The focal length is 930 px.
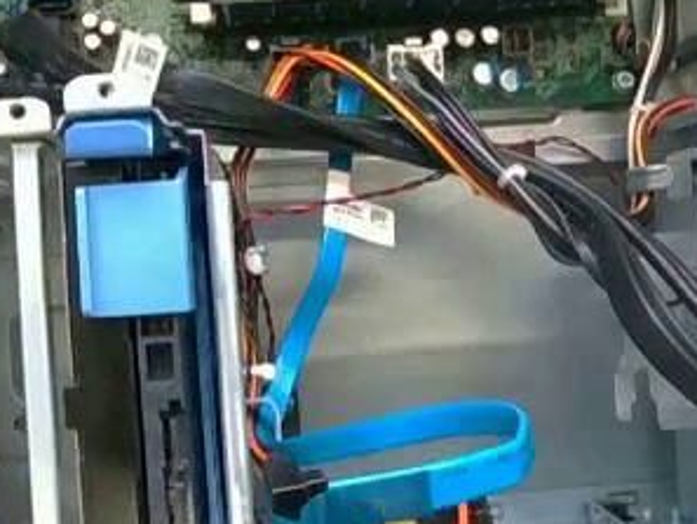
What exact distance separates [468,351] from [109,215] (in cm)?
19.5

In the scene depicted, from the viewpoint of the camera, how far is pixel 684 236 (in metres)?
0.292

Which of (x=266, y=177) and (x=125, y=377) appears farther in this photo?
(x=266, y=177)

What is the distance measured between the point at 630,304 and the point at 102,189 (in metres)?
0.134

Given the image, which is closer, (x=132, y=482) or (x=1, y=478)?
(x=132, y=482)

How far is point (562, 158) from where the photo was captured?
1.116ft

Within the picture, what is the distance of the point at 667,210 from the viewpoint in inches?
12.03

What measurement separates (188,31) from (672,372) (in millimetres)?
195

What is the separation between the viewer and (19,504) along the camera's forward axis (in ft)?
1.081

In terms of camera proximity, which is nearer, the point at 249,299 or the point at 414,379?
the point at 249,299

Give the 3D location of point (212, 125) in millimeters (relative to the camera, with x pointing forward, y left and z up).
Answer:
(266, 39, 39)

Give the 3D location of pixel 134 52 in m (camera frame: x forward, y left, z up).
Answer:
(0.249, 0.058, 0.057)

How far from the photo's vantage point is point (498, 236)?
35.2 cm

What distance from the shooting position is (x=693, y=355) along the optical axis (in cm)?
22.8

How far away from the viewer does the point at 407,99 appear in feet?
0.912

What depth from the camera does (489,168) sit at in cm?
27.5

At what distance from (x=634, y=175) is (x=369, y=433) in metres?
0.147

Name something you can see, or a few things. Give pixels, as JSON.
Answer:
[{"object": "looped blue data cable", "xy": [414, 466]}]
